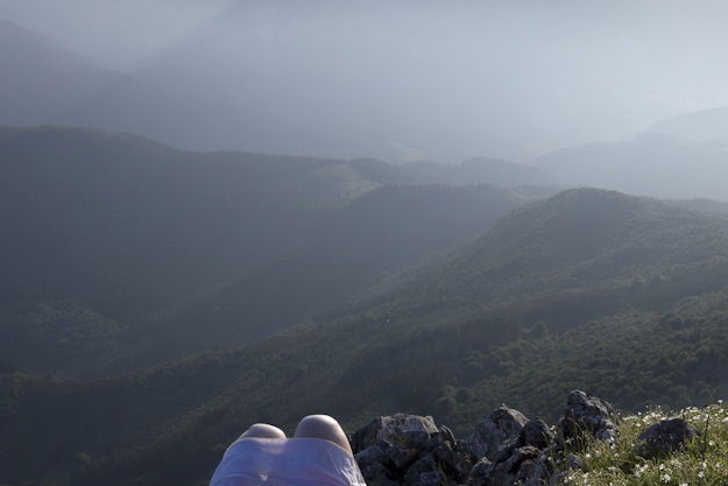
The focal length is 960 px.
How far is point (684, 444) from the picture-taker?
998cm

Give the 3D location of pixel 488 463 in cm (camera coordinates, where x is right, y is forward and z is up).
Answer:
(185, 1395, -326)

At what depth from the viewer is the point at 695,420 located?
11.0m

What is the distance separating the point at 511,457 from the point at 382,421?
2.63 metres

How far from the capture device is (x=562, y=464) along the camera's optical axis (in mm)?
11748

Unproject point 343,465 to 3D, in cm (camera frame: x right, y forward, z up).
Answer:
(-15, 825, -191)

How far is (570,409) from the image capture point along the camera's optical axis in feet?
47.2

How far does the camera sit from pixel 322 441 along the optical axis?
332 inches

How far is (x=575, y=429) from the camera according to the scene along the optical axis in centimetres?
1305

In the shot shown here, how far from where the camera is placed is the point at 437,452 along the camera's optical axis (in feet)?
50.2

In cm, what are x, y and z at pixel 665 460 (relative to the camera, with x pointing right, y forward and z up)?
(304, 929, -221)

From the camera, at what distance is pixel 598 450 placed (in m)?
10.9

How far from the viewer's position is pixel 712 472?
8.39 metres
